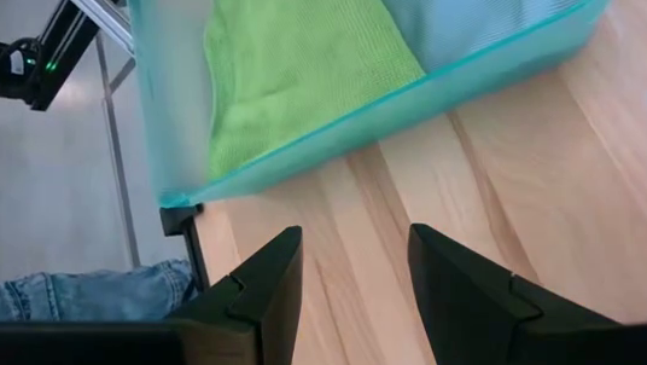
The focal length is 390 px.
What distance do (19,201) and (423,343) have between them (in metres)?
3.900

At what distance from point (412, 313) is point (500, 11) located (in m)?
0.160

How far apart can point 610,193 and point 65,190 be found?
3068 millimetres

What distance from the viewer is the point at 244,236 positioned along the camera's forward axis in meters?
0.293

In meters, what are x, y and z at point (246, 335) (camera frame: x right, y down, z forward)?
(-0.011, 0.021, 0.054)

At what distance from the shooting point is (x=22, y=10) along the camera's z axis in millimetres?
2863

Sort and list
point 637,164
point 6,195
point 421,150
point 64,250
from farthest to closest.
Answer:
point 6,195 > point 64,250 > point 421,150 > point 637,164

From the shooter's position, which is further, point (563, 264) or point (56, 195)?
point (56, 195)

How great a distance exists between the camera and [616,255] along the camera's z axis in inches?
6.32

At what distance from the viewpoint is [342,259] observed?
0.240 meters

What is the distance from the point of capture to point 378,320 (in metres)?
0.225

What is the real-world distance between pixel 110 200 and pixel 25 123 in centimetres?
161.5

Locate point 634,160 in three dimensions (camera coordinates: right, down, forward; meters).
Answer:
(0.124, -0.009, 0.157)

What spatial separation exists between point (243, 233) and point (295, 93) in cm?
11.8

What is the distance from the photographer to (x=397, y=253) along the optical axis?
0.218 m

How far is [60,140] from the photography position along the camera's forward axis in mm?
2676

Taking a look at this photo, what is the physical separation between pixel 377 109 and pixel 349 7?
0.246ft

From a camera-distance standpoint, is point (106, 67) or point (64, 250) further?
point (64, 250)

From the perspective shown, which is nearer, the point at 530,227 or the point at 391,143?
the point at 530,227

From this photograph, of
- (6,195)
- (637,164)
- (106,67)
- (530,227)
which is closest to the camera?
(637,164)

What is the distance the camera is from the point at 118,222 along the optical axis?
214.3 centimetres

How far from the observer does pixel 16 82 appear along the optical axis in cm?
50.5

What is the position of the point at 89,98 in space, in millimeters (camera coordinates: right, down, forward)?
(-1474, -529, 2407)
